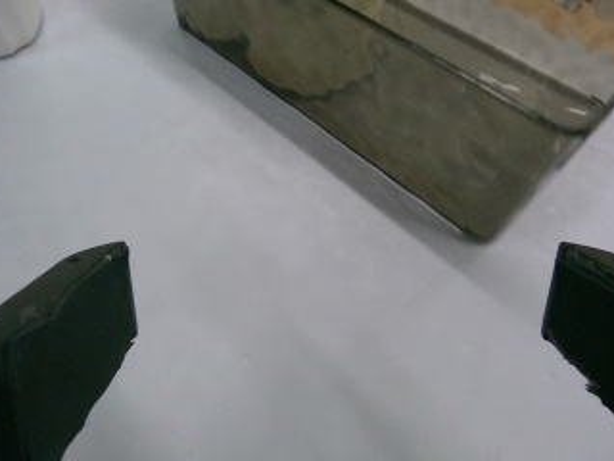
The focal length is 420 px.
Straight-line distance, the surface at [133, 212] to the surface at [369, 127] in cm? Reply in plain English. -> I'd say 12.6 cm.
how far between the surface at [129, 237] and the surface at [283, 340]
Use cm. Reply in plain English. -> My estimate is 9.0 cm.
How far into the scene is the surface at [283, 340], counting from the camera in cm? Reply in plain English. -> About 17.7 cm from the camera.
